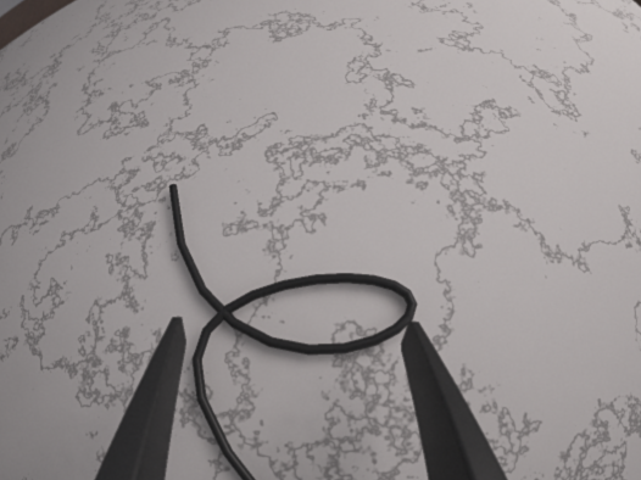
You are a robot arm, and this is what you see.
Are the gripper and the spot at pixel (x=222, y=258) aligned to within 4.8 cm? Return a boolean.
Answer:
true
Does the hand's line of travel pass the spot at pixel (x=178, y=291) at a distance of 4 cm or less? Return a boolean.
Answer:
false
how far till the fingertips are even with the spot at pixel (x=178, y=291)
(in cm) Round it.
Answer:
5 cm
Align with the spot at pixel (x=57, y=149): left or right?
Answer:
left
Along the approach axis only, how far from the fingertips to the spot at pixel (x=57, y=149)? (in cm) Round it.
Answer:
17 cm
